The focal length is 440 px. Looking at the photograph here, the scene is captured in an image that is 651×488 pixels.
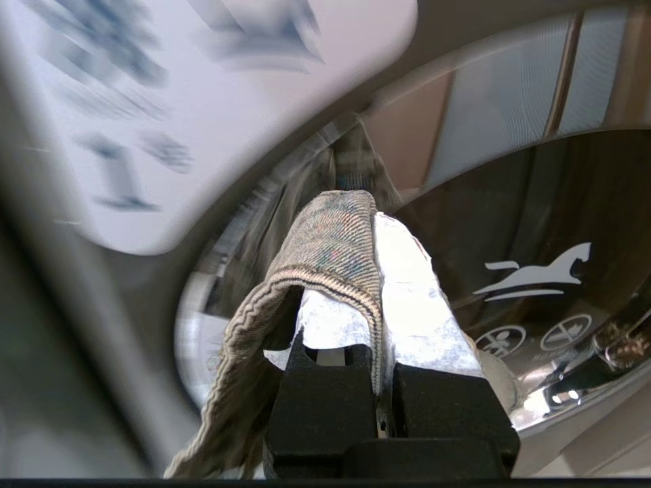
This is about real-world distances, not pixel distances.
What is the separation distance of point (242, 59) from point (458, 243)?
0.608ft

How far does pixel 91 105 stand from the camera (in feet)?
0.605

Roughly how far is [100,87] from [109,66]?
10mm

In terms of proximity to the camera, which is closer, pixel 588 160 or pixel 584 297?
pixel 588 160

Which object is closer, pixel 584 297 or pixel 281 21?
pixel 281 21

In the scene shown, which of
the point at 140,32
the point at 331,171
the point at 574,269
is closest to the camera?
the point at 140,32

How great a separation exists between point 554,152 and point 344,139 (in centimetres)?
12.7

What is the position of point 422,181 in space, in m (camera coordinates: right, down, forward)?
(0.054, -0.035, 0.248)

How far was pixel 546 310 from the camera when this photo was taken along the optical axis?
0.387 m

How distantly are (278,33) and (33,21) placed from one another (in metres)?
0.090

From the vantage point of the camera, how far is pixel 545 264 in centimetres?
33.4

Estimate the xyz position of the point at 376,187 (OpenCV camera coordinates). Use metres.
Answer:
(0.028, -0.032, 0.244)

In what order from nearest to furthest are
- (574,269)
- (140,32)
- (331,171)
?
1. (140,32)
2. (331,171)
3. (574,269)

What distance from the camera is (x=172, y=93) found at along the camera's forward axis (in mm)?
186

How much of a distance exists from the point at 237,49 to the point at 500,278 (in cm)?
25.6

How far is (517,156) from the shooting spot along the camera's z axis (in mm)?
248

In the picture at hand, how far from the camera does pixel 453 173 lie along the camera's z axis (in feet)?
0.813

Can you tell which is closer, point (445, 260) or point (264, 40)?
point (264, 40)

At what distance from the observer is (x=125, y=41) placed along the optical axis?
169 mm

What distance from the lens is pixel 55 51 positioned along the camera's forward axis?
0.553 ft

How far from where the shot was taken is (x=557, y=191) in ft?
0.907

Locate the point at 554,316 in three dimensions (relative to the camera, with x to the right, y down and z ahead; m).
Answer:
(0.208, 0.066, 0.396)

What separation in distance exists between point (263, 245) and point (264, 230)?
1.2 cm
